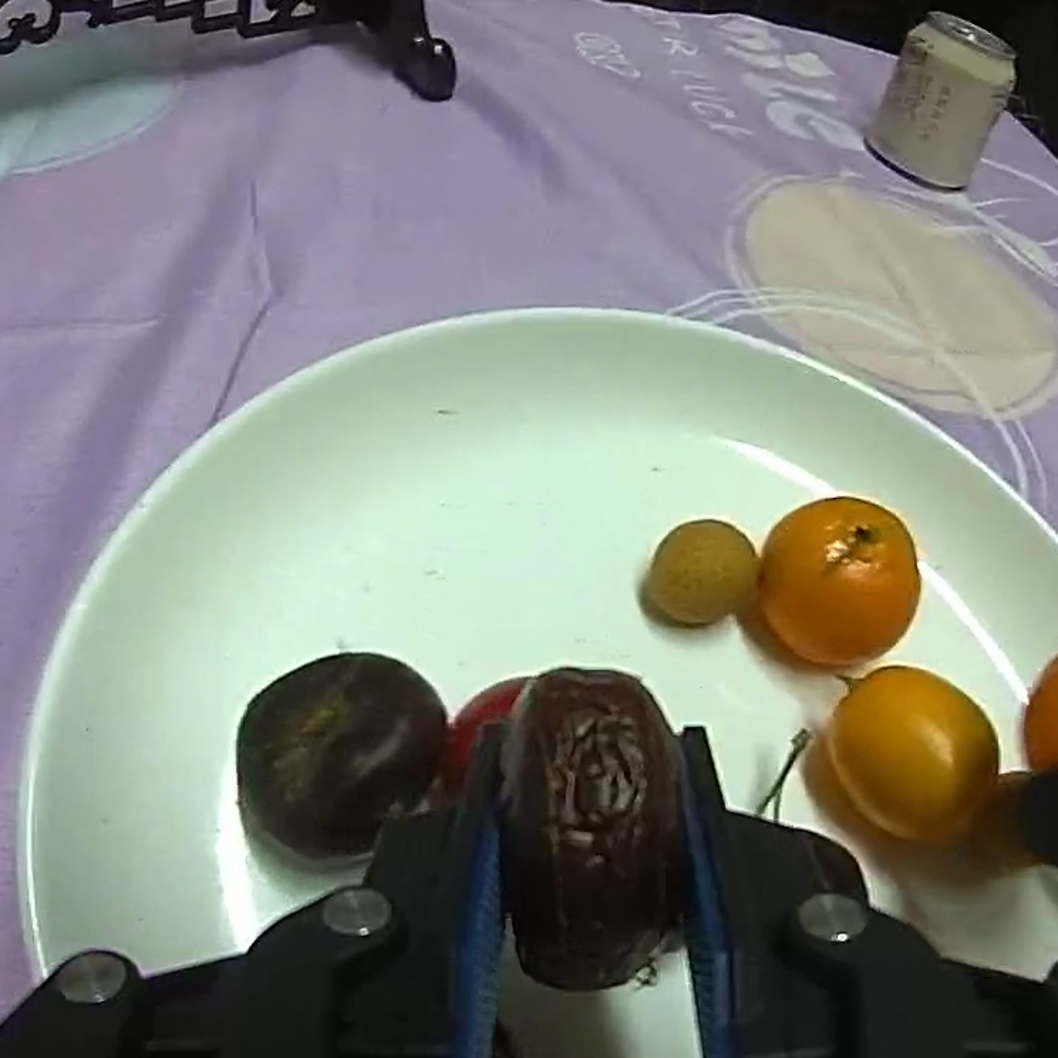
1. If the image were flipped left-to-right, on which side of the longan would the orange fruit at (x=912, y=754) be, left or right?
left
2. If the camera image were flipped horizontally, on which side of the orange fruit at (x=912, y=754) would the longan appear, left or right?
right
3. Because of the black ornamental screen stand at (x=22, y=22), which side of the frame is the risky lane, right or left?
left
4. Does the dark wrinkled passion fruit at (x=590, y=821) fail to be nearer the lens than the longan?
no
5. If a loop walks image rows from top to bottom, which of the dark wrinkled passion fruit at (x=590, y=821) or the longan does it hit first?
the longan
